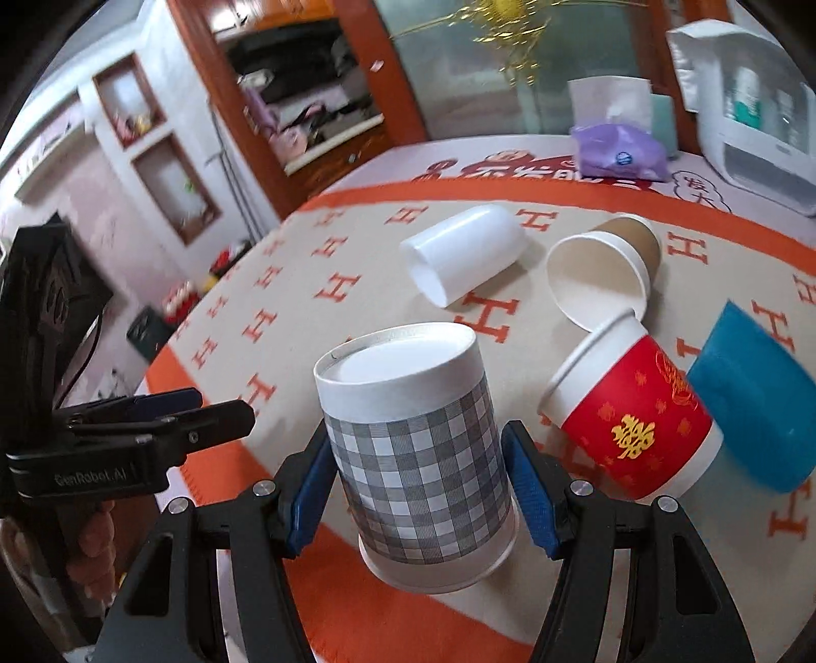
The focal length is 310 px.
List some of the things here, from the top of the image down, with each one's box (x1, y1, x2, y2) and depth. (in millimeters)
- purple tissue pack: [571, 123, 669, 181]; 307 mm
- white cup: [400, 205, 527, 308]; 224 mm
- white cup: [545, 214, 661, 331]; 168 mm
- red paper cup: [540, 310, 723, 502]; 107 mm

